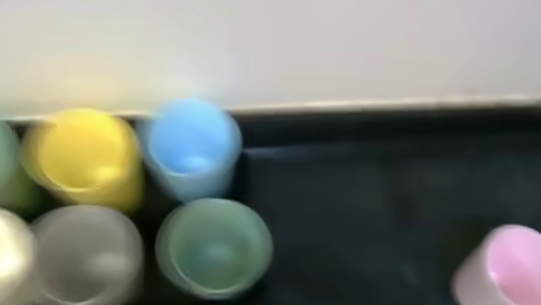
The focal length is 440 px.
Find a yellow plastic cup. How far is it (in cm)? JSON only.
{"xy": [80, 150], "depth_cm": 35.7}
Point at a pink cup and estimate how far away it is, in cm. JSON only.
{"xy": [510, 281], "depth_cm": 41.4}
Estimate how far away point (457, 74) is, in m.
0.418
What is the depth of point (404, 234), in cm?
46.9
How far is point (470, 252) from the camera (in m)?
0.478
